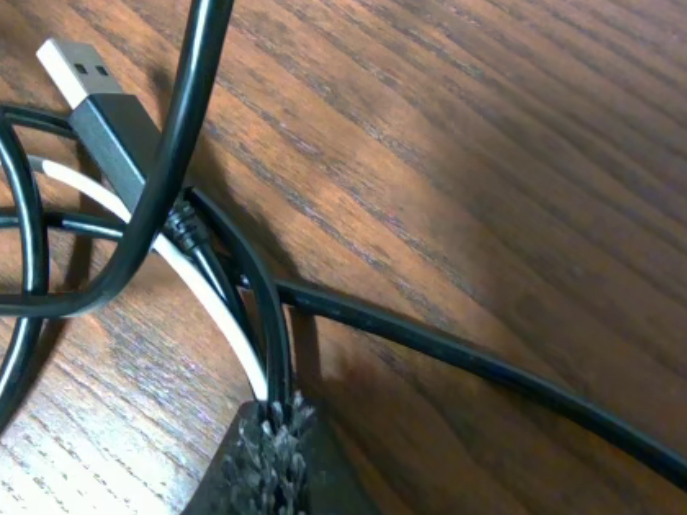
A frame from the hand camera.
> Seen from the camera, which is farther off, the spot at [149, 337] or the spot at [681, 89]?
spot at [681, 89]
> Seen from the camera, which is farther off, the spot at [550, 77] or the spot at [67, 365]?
spot at [550, 77]
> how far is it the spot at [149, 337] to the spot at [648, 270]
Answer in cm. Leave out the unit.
9.8
